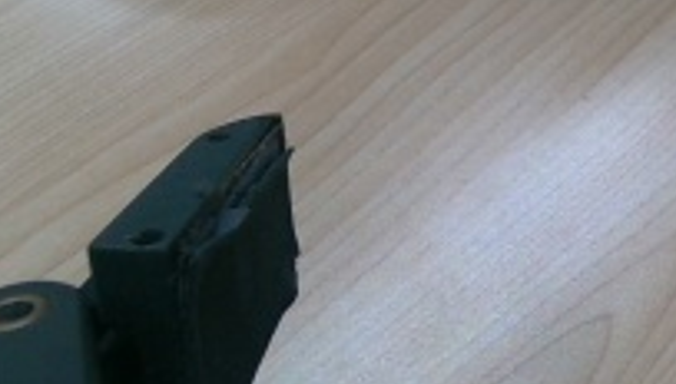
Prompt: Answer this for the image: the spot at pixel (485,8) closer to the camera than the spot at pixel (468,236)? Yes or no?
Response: no

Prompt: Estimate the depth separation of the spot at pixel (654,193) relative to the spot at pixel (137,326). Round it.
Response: 0.12 metres

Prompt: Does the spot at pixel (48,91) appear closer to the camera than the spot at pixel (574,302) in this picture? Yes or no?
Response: no

